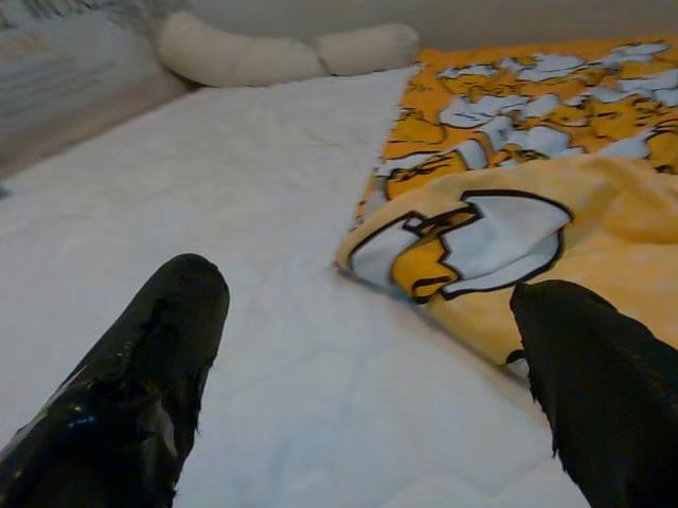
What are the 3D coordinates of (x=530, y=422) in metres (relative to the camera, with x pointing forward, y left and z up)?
(0.253, -0.111, -0.100)

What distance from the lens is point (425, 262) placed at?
1.050 feet

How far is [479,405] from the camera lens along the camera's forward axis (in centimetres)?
26.7

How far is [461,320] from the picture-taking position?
0.954 ft

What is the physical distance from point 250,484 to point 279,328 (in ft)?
0.395

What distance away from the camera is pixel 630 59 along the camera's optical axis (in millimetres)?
841

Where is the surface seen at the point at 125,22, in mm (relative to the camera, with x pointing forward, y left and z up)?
(1139, 572, 609)

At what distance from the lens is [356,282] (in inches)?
15.01

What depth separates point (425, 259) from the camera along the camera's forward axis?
322 millimetres

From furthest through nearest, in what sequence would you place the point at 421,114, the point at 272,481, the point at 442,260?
the point at 421,114, the point at 442,260, the point at 272,481

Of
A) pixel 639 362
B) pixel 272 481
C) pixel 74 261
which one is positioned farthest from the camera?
pixel 74 261

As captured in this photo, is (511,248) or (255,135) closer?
(511,248)

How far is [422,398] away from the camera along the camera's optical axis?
0.279 metres

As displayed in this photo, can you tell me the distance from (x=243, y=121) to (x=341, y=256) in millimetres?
633

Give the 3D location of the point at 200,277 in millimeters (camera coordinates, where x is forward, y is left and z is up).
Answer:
(91, 30, -5)

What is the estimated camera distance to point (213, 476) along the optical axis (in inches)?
10.68

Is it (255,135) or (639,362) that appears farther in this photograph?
(255,135)

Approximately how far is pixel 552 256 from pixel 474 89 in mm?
599

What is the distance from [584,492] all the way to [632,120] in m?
0.641

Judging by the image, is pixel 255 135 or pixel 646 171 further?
pixel 255 135

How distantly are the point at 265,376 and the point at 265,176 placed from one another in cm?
37.6

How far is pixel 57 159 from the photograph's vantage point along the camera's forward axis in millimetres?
873

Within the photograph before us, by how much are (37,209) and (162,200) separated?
0.214 meters
